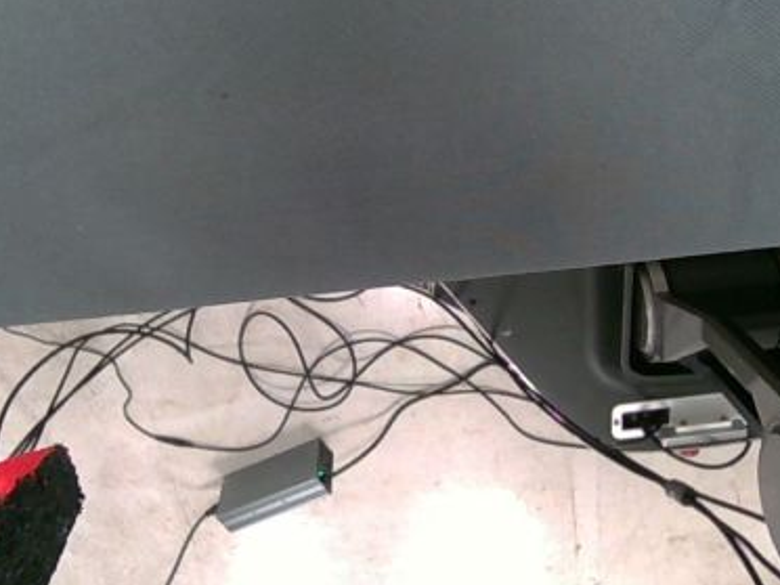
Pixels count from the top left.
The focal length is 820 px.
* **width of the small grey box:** 0.10 m
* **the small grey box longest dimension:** 0.23 m
